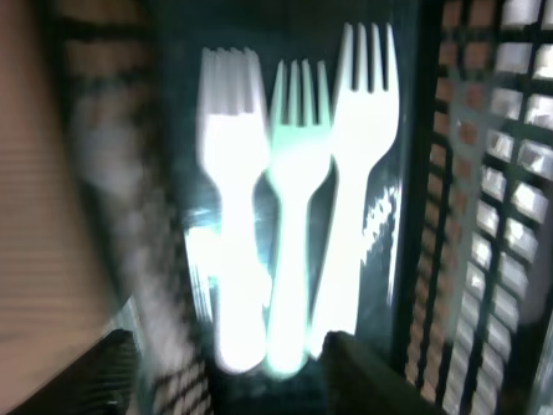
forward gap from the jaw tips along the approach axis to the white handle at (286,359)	0.092 m
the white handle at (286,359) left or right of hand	Right
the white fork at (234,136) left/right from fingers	Right by 0.005 m
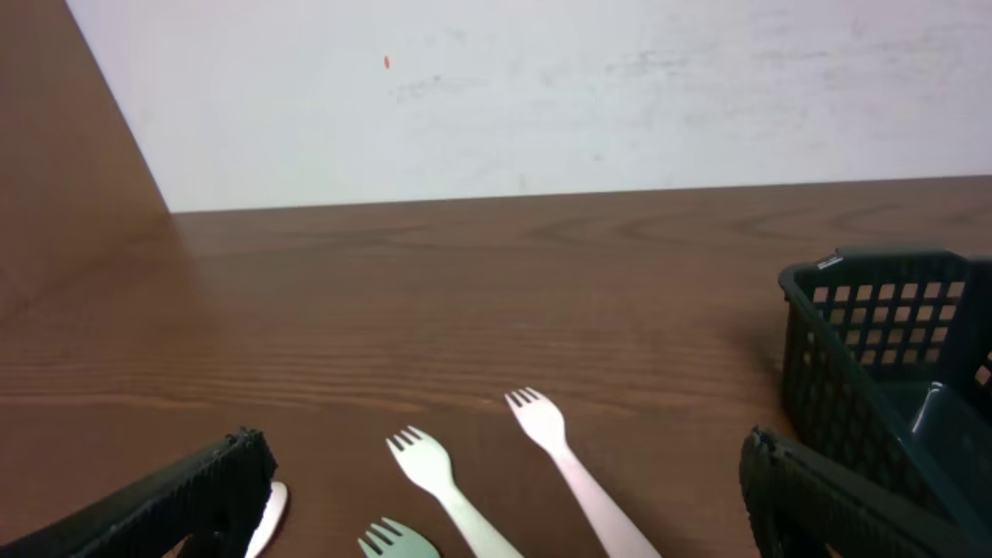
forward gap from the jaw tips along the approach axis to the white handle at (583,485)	0.125 m
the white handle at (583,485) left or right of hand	Right
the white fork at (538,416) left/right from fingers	Right by 0.024 m
